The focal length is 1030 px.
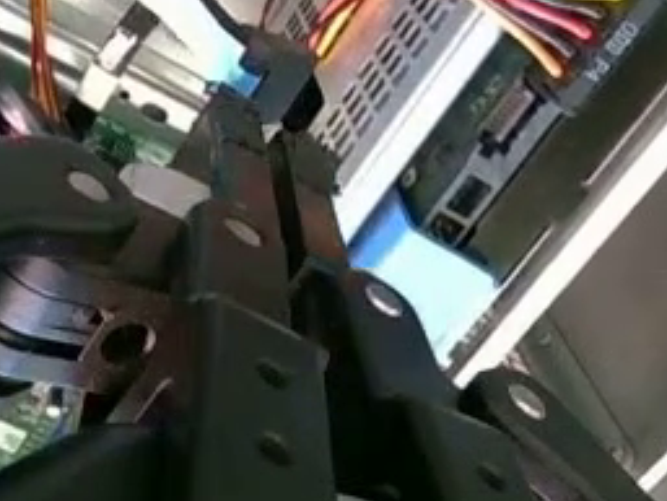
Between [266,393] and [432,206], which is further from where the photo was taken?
[432,206]

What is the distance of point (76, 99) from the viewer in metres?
0.27

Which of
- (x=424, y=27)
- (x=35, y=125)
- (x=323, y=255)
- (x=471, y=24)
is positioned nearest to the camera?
(x=323, y=255)

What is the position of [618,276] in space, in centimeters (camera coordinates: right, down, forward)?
(7.5, 0.7, 29.1)

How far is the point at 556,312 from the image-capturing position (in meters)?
0.31

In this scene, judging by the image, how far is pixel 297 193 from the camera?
5.69 inches

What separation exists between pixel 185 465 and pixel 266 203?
62mm

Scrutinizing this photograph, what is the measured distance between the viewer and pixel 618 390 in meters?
0.27

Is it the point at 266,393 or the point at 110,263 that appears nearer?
the point at 266,393

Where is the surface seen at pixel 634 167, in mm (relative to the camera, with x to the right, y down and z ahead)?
(54, -15, 197)

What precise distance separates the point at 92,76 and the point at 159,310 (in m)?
0.17

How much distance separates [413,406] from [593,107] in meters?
0.10

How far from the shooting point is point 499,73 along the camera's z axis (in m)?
0.19

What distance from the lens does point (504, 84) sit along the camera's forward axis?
0.19 meters

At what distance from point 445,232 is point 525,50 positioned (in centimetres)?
3.6

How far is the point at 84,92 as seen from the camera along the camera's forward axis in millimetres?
267

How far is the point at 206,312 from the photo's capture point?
0.10 metres

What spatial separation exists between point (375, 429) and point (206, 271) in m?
0.02

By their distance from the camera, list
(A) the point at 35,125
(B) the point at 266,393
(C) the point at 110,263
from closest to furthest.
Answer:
1. (B) the point at 266,393
2. (C) the point at 110,263
3. (A) the point at 35,125

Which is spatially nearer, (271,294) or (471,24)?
(271,294)

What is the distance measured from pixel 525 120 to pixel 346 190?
0.04m

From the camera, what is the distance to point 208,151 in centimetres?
14.5

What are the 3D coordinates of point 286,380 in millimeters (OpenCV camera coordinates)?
(-4, 12, 94)
